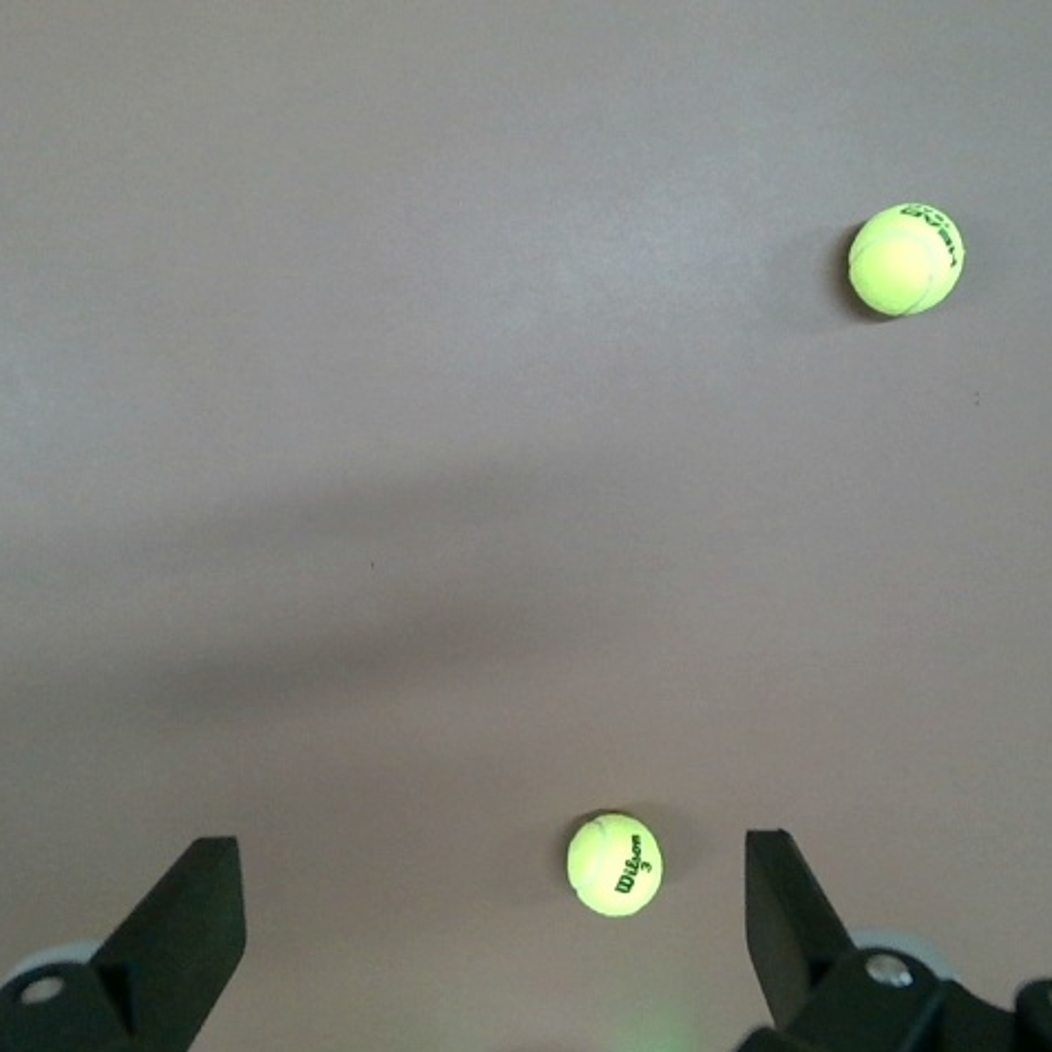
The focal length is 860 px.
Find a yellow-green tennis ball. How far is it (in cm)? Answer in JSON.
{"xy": [907, 253], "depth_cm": 51.2}
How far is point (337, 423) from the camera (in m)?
0.575
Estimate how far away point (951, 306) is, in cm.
56.8
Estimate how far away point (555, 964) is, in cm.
66.7
